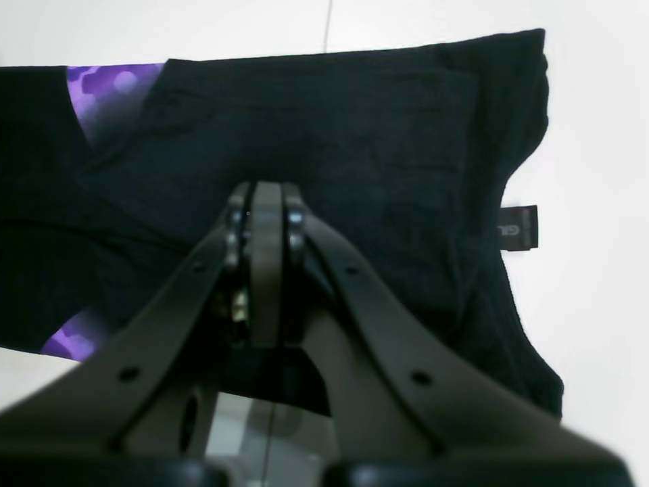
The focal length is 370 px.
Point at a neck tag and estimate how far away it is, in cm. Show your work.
Location: (517, 228)
Endpoints: (517, 206), (519, 251)
Span in pixels = √((519 − 517)² + (251 − 206)²) = 45 px
Real span ≈ 2.2 cm
Depth = focal length × real span ÷ span in pixels = 370 × 2.2 ÷ 45 = 18.1 cm
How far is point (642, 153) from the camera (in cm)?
17.6
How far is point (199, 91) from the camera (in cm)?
20.4
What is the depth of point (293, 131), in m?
0.195
